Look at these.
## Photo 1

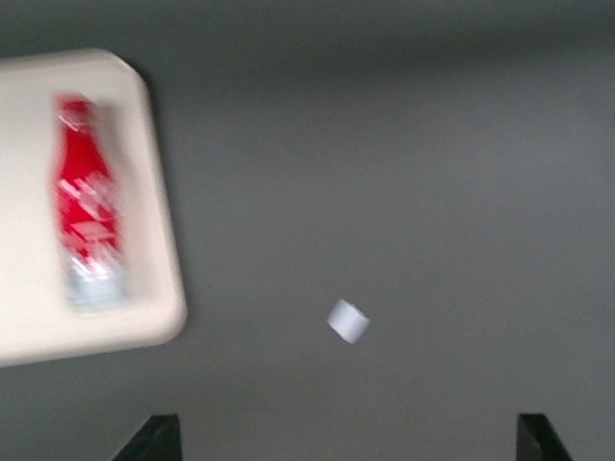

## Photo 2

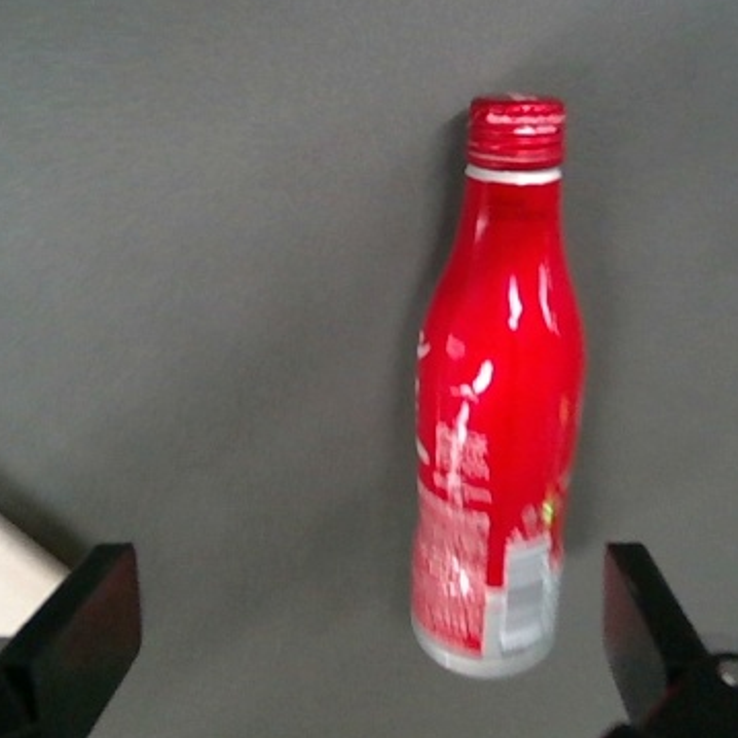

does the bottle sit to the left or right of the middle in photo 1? left
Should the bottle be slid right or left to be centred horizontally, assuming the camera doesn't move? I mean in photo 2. left
